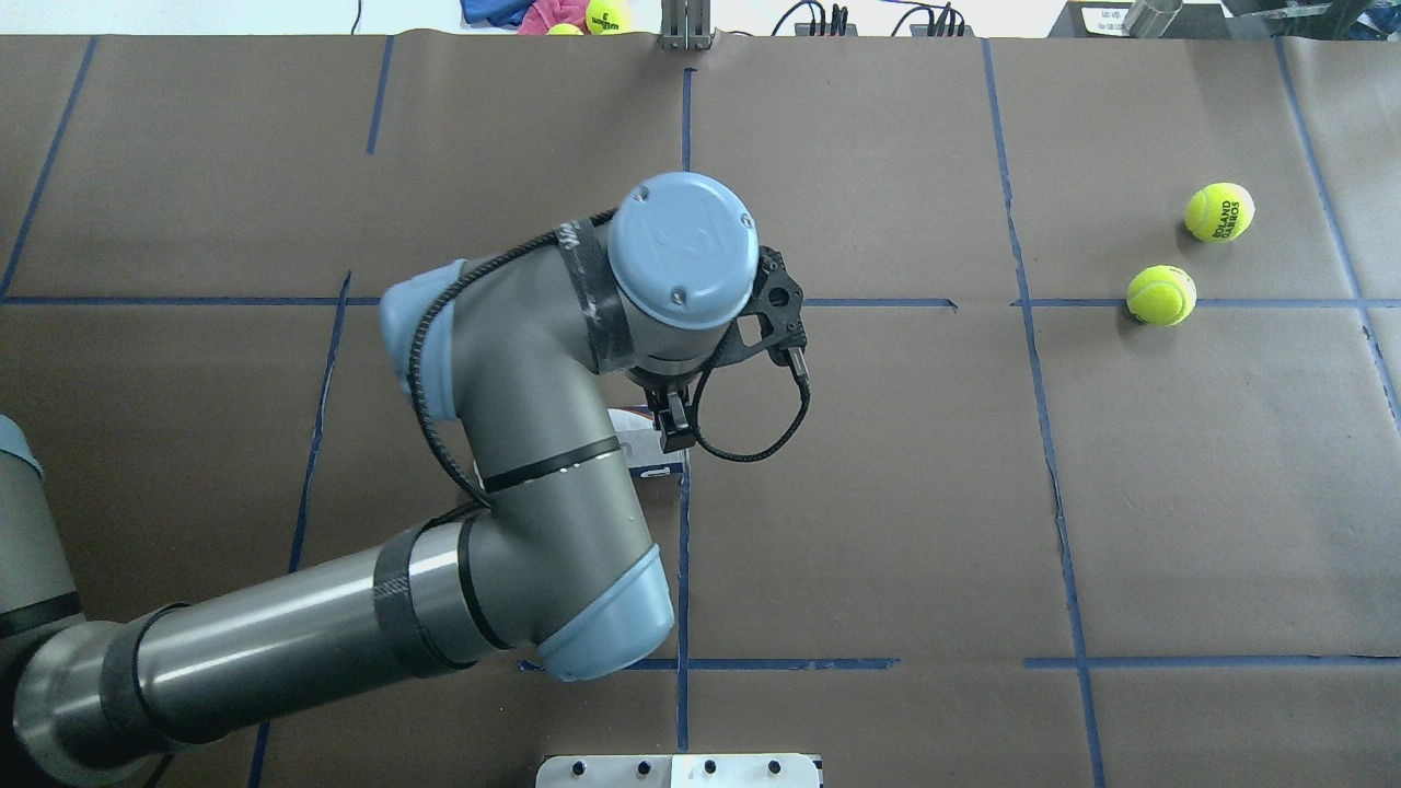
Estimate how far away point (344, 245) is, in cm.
92.3
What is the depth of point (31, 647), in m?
0.434
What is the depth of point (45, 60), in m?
1.019
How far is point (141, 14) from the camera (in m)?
1.182
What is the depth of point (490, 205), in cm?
94.0
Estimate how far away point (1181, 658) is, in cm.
76.3
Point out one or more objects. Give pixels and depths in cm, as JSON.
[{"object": "blue cloth", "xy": [507, 13], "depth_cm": 117.1}, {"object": "pink cloth", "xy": [543, 14], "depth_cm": 116.0}, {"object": "aluminium frame post", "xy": [684, 24], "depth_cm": 99.0}, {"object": "spare tennis ball", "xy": [602, 16], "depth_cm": 112.4}]
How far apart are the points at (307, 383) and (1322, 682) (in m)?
1.102
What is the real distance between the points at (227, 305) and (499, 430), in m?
0.696
